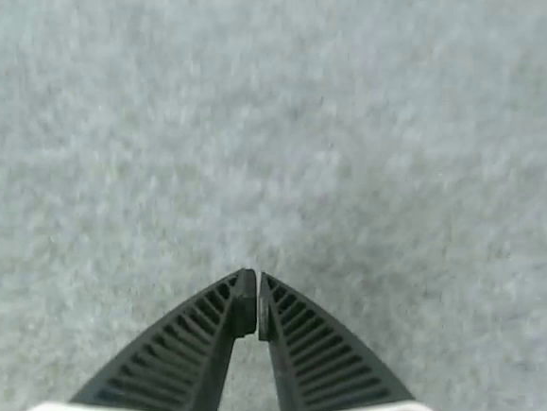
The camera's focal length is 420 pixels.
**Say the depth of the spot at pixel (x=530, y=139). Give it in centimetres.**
28.1 centimetres

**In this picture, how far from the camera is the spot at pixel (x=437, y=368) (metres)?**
0.213 metres

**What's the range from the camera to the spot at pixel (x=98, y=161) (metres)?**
0.237 metres

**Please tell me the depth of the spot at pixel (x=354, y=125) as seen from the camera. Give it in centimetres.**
26.9 centimetres

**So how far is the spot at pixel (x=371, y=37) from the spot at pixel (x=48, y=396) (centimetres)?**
28.8 centimetres

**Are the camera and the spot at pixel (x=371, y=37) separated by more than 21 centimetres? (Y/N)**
Y

